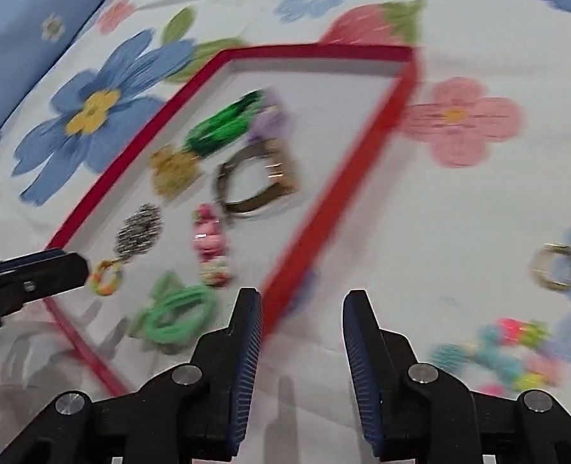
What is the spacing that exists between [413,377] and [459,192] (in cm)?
15.3

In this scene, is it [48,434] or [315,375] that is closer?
[48,434]

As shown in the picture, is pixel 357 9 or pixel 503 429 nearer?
pixel 503 429

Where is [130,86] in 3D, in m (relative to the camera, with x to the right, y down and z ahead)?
(-0.186, -0.170, 0.418)

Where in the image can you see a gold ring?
(556, 267)

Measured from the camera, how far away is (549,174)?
18.4 cm

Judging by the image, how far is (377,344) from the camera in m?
0.10

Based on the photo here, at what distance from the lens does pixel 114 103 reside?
41.5cm

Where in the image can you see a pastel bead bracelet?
(498, 351)

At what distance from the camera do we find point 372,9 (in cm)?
31.8

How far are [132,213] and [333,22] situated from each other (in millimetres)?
261

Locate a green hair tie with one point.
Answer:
[177,313]

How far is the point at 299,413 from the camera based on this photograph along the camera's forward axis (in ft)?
0.55

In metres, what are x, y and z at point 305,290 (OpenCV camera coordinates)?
(0.010, 0.031, 0.205)

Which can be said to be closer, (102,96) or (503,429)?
(503,429)

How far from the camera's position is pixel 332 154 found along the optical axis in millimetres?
256

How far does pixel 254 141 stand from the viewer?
279 mm

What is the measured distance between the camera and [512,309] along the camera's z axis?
0.522 ft

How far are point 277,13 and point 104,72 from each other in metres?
0.25

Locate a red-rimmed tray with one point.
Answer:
(339, 183)

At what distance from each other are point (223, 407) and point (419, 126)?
0.22 metres

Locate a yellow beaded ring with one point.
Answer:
(107,275)
